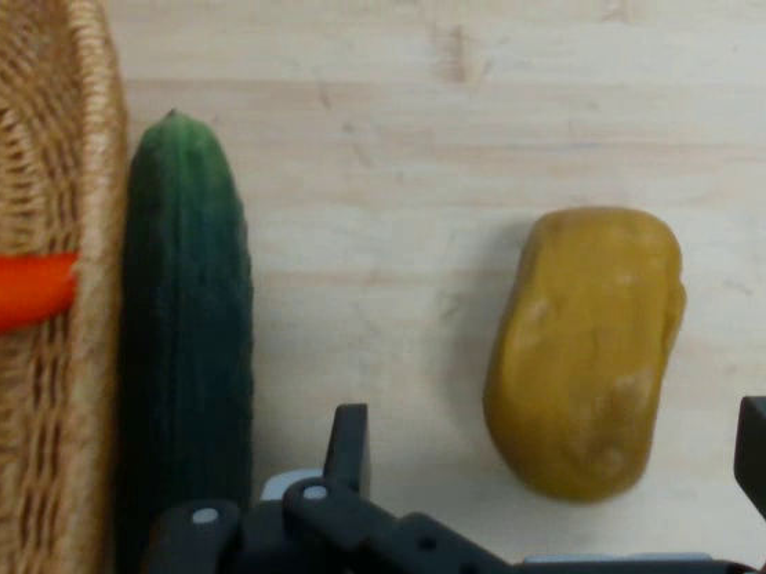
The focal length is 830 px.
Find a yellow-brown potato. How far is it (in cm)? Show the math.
Position in the image: (587, 352)
Edges: (548, 495), (618, 207)
Span in pixels = sqrt((618 - 548)^2 + (495 - 207)^2) = 296 px
Real span: about 8.2 cm
Distance from the camera = focal length * real span / span in pixels = 830 * 8.2 / 296 = 23.0 cm
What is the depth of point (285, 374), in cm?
25.6
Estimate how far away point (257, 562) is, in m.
0.129
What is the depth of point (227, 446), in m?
0.231
